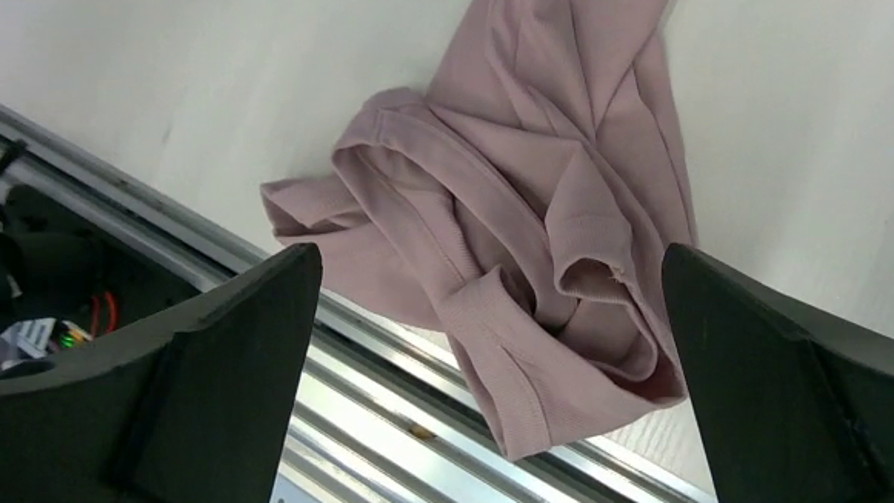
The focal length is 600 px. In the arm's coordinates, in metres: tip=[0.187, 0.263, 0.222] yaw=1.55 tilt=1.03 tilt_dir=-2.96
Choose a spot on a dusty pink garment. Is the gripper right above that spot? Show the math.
Dusty pink garment: pixel (499, 209)
Spot straight below the gripper: (590, 259)
Offset right in the image ≈ -0.054 m
Offset up in the image ≈ 0.027 m
Image right, in the arm's axes = (cos(yaw), sin(yaw)) = (cos(1.55), sin(1.55)) = (0.021, 1.000)
Image up, in the arm's axes = (-sin(yaw), cos(yaw)) = (-1.000, 0.021)
Move = offset right · image right + offset up · image up = -0.054 · (0.021, 1.000) + 0.027 · (-1.000, 0.021) = (-0.028, -0.053) m
New position = tip + move = (0.187, 0.263) + (-0.028, -0.053) = (0.159, 0.210) m
Distance to move = √((-0.028)² + (-0.053)²) = 0.060 m
Lined up (within 0.02 m)? 0.060 ≥ 0.02, so no
